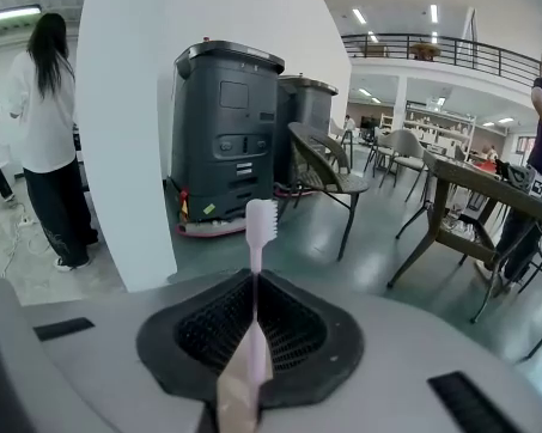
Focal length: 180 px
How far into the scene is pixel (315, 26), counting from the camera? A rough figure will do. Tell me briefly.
Pixel (315, 26) sits about 5 ft away.
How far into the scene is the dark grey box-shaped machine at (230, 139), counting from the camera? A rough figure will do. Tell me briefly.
The dark grey box-shaped machine at (230, 139) sits about 3 ft away.
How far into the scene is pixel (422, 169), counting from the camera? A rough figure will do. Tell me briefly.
Pixel (422, 169) sits about 5 ft away.
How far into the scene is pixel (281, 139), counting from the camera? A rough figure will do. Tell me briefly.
Pixel (281, 139) sits about 5 ft away.
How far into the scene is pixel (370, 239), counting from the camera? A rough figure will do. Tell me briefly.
Pixel (370, 239) sits about 4 ft away.
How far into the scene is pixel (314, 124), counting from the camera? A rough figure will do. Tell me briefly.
Pixel (314, 124) sits about 5 ft away.
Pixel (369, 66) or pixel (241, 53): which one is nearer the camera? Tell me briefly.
Pixel (241, 53), I think.
